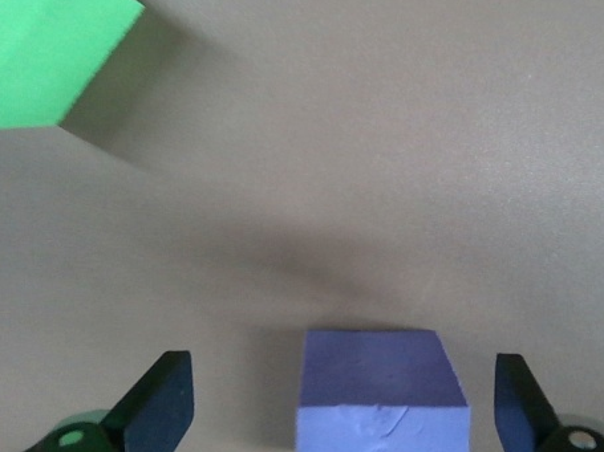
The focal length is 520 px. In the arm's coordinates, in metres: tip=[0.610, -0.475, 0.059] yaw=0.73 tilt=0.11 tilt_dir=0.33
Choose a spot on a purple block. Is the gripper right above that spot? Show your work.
Purple block: at (384, 414)
Spot straight below the gripper: (338, 311)
Offset right in the picture ≈ 0.013 m
Offset up in the picture ≈ -0.013 m
Picture right, in the arm's axes = (cos(yaw), sin(yaw)) = (cos(0.73), sin(0.73)) = (0.745, 0.667)
Picture up, in the arm's axes = (-sin(yaw), cos(yaw)) = (-0.667, 0.745)
Move = offset right × picture right + offset up × picture up = 0.013 × (0.745, 0.667) + (-0.013) × (-0.667, 0.745) = (0.018, -0.001) m
New position = tip + move = (0.610, -0.475) + (0.018, -0.001) = (0.628, -0.476) m
Distance to move = √(0.018² + (-0.001)²) = 0.018 m
Lined up (within 0.02 m)? 0.018 < 0.02, so yes
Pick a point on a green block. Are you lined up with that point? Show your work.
Green block: at (13, 16)
Spot straight below the gripper: (338, 311)
Offset right in the picture ≈ -0.090 m
Offset up in the picture ≈ 0.114 m
Picture right, in the arm's axes = (cos(yaw), sin(yaw)) = (cos(0.73), sin(0.73)) = (0.745, 0.667)
Picture up, in the arm's axes = (-sin(yaw), cos(yaw)) = (-0.667, 0.745)
Move = offset right × picture right + offset up × picture up = -0.090 × (0.745, 0.667) + 0.114 × (-0.667, 0.745) = (-0.143, 0.025) m
New position = tip + move = (0.610, -0.475) + (-0.143, 0.025) = (0.467, -0.450) m
Distance to move = √((-0.143)² + 0.025²) = 0.145 m
Lined up (within 0.02 m)? 0.145 ≥ 0.02, so no
